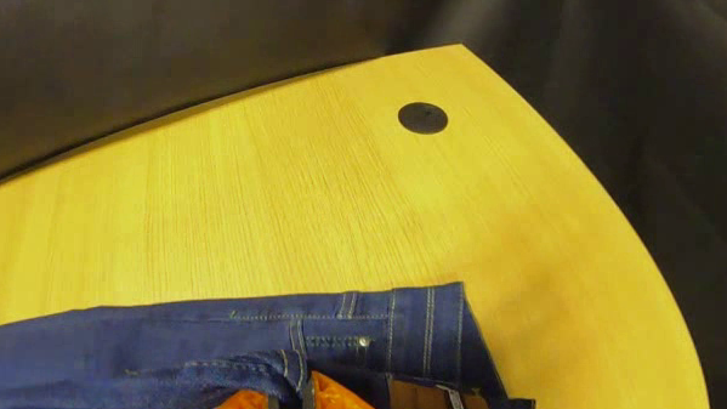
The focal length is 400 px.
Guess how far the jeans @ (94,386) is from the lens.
around 23.6 cm
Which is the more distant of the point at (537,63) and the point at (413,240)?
the point at (537,63)
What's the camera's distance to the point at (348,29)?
around 51.1 cm
